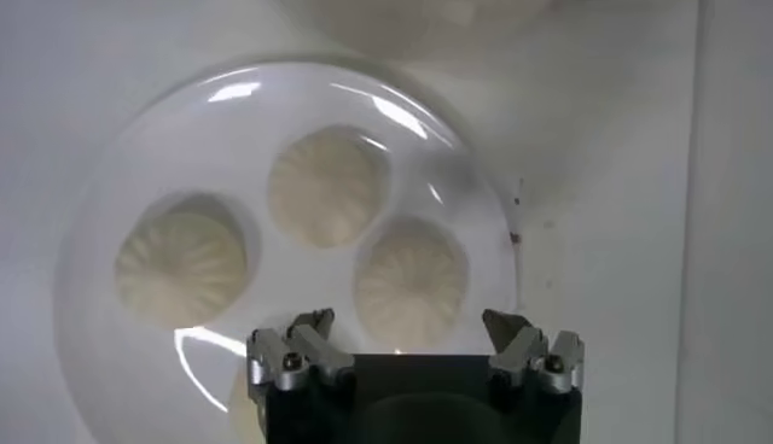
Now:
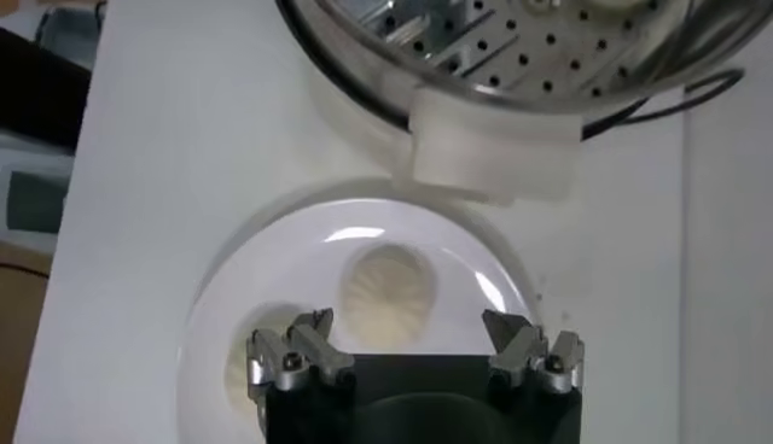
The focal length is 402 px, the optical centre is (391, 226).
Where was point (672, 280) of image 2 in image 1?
[678, 188]
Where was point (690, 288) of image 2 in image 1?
[700, 199]
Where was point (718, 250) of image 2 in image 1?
[735, 154]
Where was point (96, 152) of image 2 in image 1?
out of view
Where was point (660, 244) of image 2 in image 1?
[665, 145]
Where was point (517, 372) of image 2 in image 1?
on the gripper
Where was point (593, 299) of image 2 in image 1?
[583, 207]
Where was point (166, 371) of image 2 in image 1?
[52, 272]
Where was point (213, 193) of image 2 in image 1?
[118, 62]
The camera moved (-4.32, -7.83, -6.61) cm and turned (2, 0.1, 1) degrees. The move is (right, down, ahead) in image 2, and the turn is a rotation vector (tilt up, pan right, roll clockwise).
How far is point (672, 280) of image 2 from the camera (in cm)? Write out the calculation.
Match in image 1: (678, 188)
Lens distortion: small
Without the rotation = (678, 188) rotated by (-2, -0.1, -1) degrees = (676, 197)
Disparity in y = 197 - 280 = -83 px
Pixels from centre = 197 - 226 = -29 px
Depth = (focal length * move down - pixels from centre * move ahead) / disparity = (402 * (-7.83) - (-29) * (-6.61)) / (-83) = (-3147.66 - 191.69) / (-83) = -3339.35 / (-83) = 40.2 cm
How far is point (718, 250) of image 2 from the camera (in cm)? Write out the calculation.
Match in image 1: (735, 154)
Lens distortion: small
Without the rotation = (735, 154) rotated by (-2, -0.1, -1) degrees = (731, 163)
Disparity in y = 163 - 250 = -87 px
Pixels from centre = 163 - 226 = -63 px
Depth = (focal length * move down - pixels from centre * move ahead) / disparity = (402 * (-7.83) - (-63) * (-6.61)) / (-87) = (-3147.66 - 416.43) / (-87) = -3564.09 / (-87) = 41.0 cm
